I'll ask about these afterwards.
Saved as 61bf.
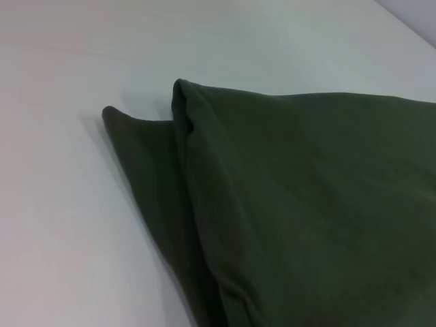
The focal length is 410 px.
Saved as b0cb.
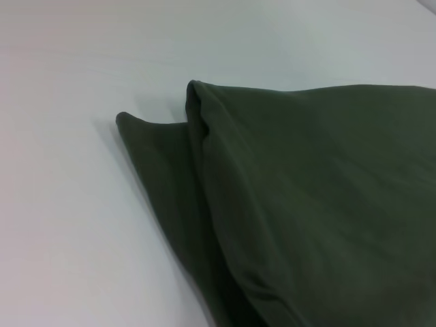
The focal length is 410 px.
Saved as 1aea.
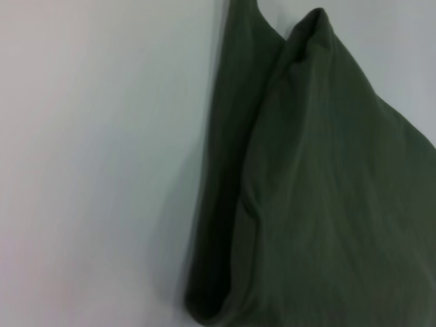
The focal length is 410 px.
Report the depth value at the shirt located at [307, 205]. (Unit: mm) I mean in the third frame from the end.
Roughly 314 mm.
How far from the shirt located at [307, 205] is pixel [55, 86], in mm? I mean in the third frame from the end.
I get 211 mm.
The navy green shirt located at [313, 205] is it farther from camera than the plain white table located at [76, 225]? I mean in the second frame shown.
yes
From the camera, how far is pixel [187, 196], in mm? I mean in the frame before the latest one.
I'd estimate 272 mm.
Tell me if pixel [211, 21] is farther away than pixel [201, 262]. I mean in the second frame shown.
yes
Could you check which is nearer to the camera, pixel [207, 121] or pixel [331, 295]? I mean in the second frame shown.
Pretty sure it's pixel [331, 295].
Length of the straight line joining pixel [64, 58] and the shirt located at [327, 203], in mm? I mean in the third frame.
approx 204 mm
